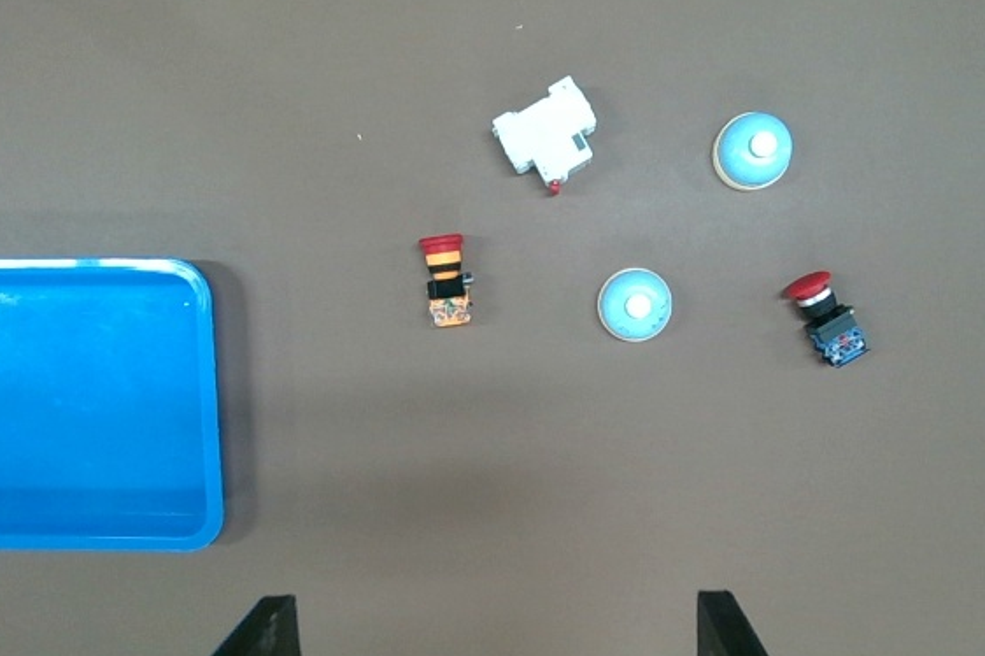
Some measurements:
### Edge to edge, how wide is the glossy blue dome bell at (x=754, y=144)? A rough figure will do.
6 cm.

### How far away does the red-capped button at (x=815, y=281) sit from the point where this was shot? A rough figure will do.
57 cm.

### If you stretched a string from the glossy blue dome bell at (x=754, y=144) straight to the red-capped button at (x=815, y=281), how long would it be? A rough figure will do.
12 cm.

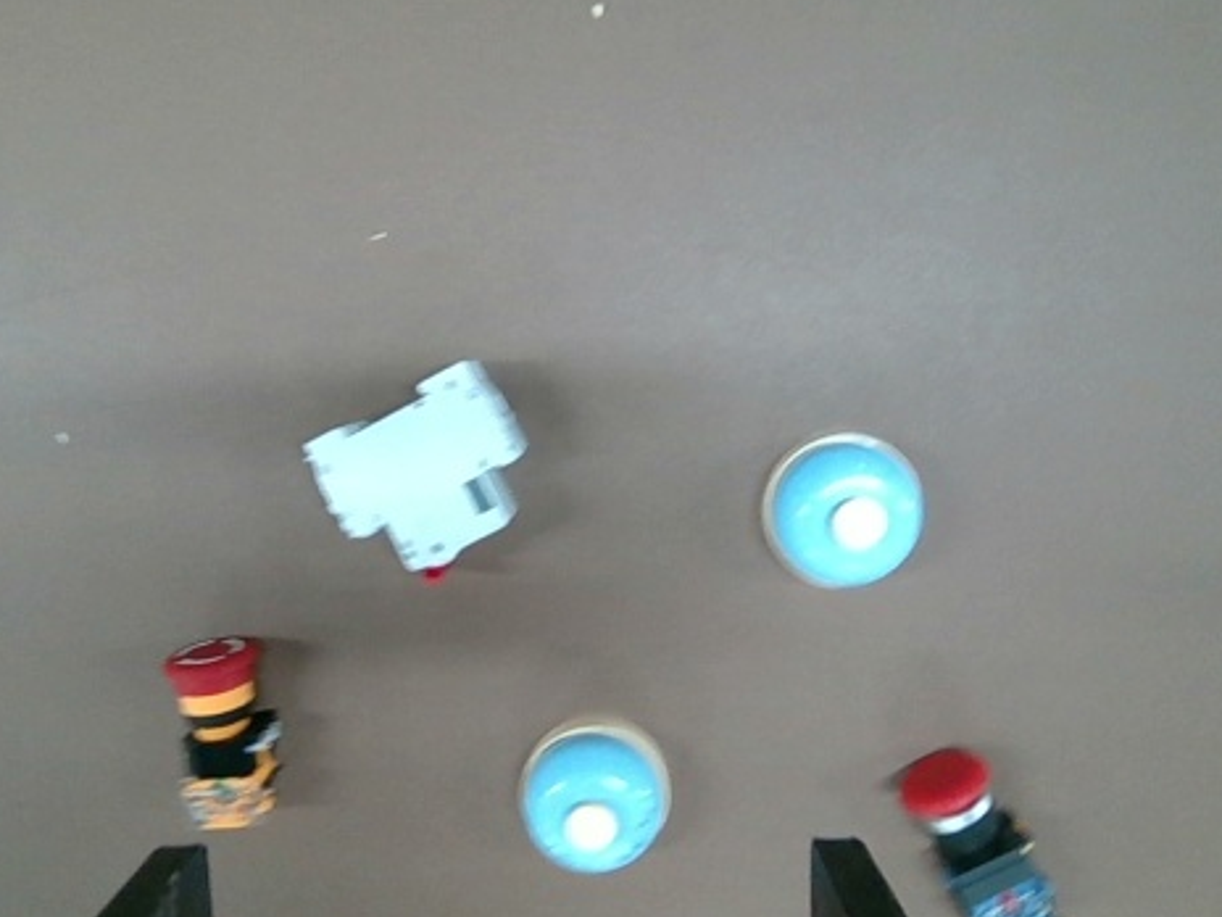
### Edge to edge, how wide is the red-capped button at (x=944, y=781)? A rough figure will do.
4 cm.

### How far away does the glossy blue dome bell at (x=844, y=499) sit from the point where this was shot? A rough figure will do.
40 cm.

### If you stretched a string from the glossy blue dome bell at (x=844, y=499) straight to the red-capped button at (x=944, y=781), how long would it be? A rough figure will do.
13 cm.

